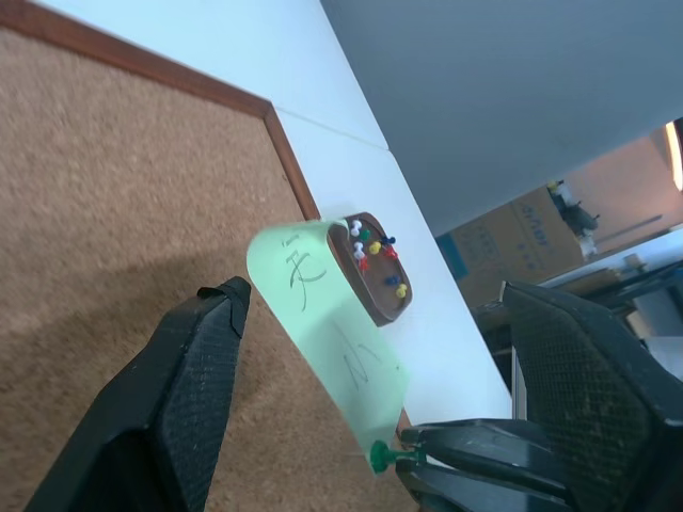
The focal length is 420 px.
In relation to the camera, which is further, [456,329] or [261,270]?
[456,329]

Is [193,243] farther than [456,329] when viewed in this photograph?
No

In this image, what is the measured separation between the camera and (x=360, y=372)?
0.406 ft

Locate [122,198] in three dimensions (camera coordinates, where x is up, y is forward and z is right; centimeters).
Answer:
(2.3, 15.7, -8.2)

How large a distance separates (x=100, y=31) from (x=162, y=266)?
111mm

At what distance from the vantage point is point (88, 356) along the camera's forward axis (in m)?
0.123

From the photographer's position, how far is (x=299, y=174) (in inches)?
11.10

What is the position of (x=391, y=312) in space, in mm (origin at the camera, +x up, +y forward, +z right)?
(-39, 322, 39)

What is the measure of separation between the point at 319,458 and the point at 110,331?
0.350ft

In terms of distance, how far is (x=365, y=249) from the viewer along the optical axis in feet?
1.078

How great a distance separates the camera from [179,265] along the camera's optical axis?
0.549 feet

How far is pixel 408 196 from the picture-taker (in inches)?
21.47

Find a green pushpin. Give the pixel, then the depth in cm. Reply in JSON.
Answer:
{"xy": [386, 458], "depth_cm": 9.8}

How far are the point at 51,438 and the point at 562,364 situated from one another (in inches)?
4.84

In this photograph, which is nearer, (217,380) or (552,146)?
(217,380)

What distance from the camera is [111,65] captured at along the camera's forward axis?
0.182 m

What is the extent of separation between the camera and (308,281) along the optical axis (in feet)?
0.426
